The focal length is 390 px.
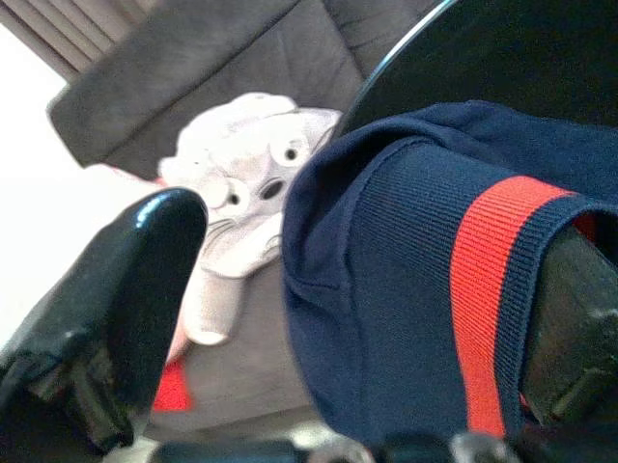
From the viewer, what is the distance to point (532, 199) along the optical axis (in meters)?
0.073

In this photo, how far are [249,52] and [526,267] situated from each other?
829mm

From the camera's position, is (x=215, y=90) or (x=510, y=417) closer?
(x=510, y=417)

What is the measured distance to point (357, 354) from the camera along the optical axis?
0.148m

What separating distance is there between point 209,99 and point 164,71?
0.115 metres

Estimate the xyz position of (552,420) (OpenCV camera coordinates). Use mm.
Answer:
(42, 34, 68)

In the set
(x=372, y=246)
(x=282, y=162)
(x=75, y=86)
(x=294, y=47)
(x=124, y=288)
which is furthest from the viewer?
(x=75, y=86)

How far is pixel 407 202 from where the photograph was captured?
0.108 metres

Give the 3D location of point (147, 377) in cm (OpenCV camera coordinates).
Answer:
(-2.9, 2.7, 6.9)

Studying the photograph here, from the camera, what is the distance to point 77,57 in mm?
959

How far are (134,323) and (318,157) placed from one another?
0.329ft

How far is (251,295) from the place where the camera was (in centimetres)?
71.0

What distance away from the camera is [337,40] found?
2.435ft

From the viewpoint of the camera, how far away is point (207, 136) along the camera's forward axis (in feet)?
2.105

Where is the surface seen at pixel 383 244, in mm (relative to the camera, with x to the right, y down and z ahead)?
(22, 6, 120)

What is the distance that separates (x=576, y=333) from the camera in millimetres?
62

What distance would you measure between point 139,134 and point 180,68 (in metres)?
0.183

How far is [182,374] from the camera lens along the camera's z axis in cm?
75.6

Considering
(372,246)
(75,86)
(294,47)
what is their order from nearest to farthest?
1. (372,246)
2. (294,47)
3. (75,86)

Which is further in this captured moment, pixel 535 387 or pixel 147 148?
pixel 147 148

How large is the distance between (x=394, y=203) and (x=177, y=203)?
0.060 meters

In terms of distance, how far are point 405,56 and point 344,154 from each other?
0.522 ft

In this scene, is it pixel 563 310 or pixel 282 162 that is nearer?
pixel 563 310
